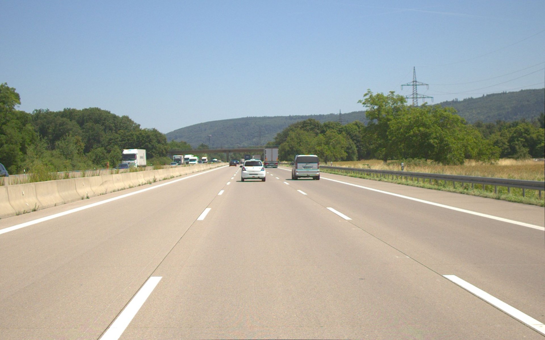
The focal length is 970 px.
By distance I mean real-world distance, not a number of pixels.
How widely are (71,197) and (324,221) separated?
13.1 m

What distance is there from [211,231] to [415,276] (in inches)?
328

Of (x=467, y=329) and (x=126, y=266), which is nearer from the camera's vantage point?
(x=467, y=329)

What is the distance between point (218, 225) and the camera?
2229 cm

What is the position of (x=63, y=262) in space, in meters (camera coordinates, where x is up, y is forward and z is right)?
(-1.41, 14.34, -3.06)

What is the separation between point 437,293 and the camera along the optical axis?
11.1 meters

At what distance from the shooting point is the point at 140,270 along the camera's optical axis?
13373mm

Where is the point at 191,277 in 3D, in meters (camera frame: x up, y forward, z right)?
(-1.42, 12.49, -1.02)

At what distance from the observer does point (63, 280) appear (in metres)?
12.2

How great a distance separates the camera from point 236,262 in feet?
47.3

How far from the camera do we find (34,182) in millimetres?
32963

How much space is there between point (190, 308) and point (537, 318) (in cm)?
344

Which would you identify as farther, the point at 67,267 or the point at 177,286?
the point at 67,267

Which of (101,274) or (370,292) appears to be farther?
(101,274)

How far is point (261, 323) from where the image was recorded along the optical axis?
906 cm

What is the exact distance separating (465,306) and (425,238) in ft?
27.5

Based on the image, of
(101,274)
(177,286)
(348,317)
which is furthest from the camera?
(101,274)

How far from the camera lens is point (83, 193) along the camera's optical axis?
36.6 metres

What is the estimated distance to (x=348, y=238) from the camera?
739 inches

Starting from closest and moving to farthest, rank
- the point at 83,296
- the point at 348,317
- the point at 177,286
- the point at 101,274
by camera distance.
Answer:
the point at 348,317, the point at 83,296, the point at 177,286, the point at 101,274

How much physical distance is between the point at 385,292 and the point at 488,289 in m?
1.25

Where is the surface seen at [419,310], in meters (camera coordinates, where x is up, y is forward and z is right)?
(-1.45, 9.82, 1.51)

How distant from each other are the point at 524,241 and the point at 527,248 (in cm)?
137
